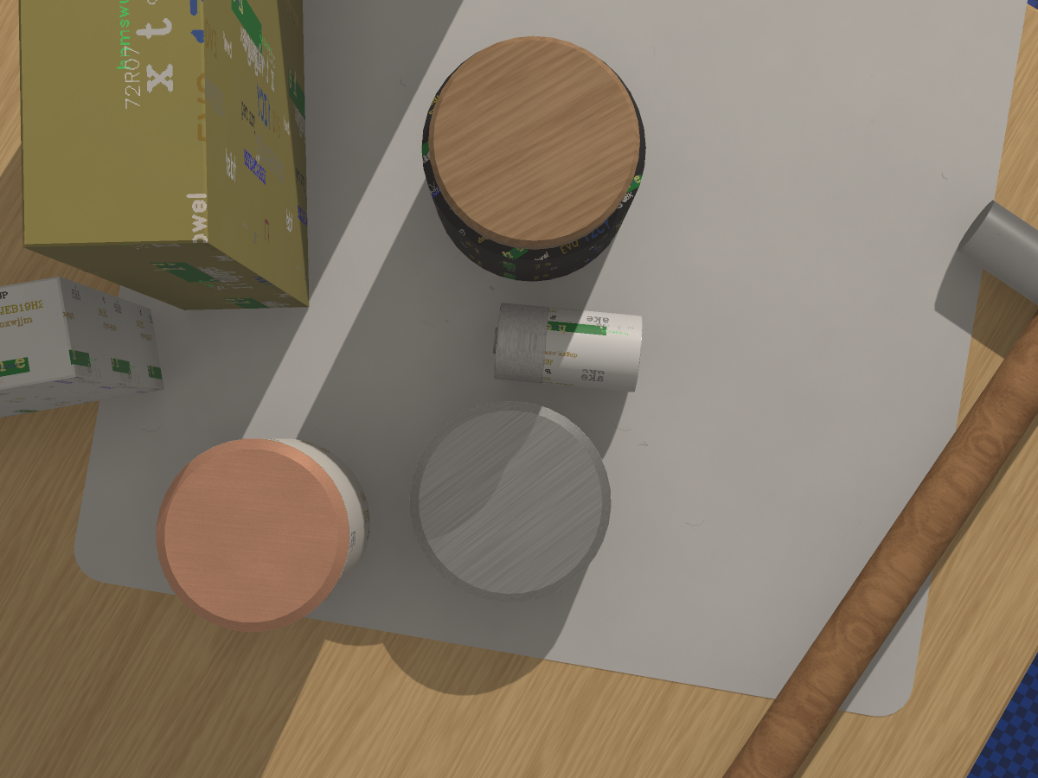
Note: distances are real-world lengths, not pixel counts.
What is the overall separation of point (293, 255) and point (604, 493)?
16.3 centimetres

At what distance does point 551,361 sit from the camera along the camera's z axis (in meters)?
0.81

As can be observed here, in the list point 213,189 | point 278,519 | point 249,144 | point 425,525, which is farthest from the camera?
point 425,525

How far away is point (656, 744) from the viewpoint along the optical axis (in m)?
0.84

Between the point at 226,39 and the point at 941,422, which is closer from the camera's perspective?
the point at 226,39

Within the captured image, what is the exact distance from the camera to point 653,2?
0.84 m

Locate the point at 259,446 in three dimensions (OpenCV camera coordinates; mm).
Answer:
(-99, 22, 730)

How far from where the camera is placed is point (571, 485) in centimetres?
80.4

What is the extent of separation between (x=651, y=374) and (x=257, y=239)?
228 mm

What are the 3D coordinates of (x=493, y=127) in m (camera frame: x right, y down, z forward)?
(-0.010, -0.098, 0.718)

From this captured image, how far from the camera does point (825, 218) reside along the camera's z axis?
842mm

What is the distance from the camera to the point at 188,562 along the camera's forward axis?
72.8cm

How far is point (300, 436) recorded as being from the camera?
839 mm

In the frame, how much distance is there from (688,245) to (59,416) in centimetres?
28.6

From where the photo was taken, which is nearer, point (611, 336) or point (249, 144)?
point (249, 144)

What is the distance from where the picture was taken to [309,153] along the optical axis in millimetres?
843

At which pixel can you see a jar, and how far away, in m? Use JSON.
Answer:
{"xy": [533, 156], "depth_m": 0.718}

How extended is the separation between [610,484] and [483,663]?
96mm
